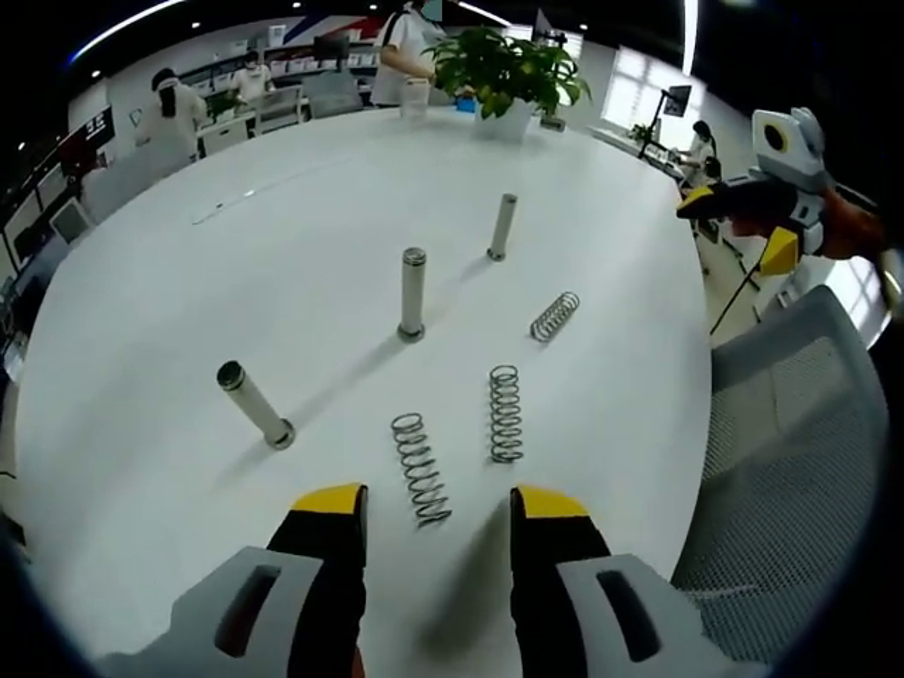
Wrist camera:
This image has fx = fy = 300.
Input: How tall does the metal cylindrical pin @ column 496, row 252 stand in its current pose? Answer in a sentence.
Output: The metal cylindrical pin @ column 496, row 252 rises 5.5 cm from the table.
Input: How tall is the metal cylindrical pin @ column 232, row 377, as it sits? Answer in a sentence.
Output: In this pose, the height of the metal cylindrical pin @ column 232, row 377 is 5.8 cm.
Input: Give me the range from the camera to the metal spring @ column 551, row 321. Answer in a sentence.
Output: The distance between the lens and the metal spring @ column 551, row 321 is 19.5 cm.
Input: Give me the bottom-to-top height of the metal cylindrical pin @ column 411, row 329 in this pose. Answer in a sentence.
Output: In this pose, the height of the metal cylindrical pin @ column 411, row 329 is 5.8 cm.
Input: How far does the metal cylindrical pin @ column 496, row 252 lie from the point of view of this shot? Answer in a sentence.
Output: From where the picture was taken, the metal cylindrical pin @ column 496, row 252 is about 23.8 cm away.
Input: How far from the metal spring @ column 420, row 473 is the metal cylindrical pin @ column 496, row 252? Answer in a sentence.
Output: The metal cylindrical pin @ column 496, row 252 and the metal spring @ column 420, row 473 are 18.5 cm apart.
